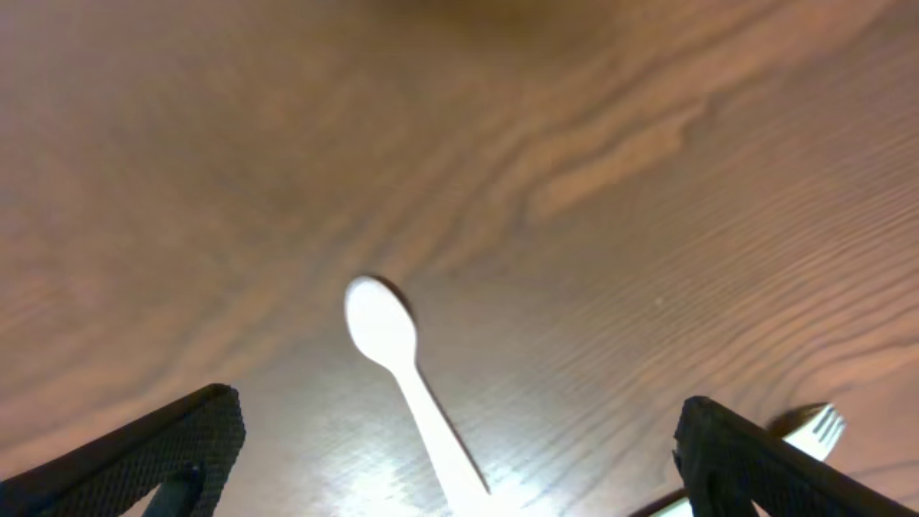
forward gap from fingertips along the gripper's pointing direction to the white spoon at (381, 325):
15 cm
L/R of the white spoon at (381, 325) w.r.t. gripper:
Left
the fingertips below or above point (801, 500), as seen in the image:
Above
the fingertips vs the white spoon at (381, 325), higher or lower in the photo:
Lower
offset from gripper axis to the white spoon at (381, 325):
Left 4 cm, down 8 cm
